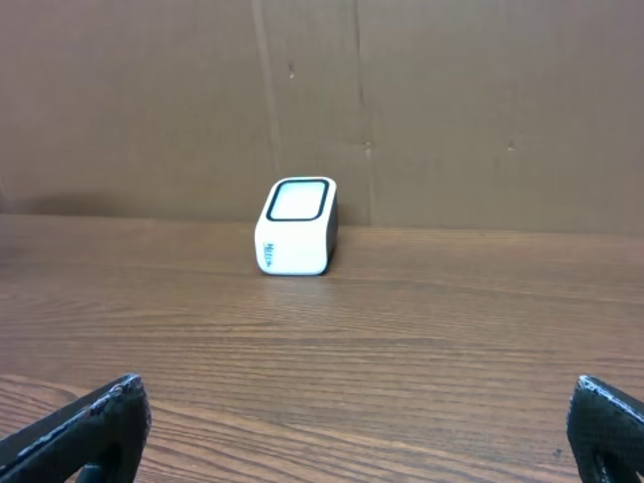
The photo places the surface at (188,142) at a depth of 70.9 cm.
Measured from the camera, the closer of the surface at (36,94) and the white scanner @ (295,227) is the white scanner @ (295,227).
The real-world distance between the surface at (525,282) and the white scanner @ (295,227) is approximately 26.7 cm.
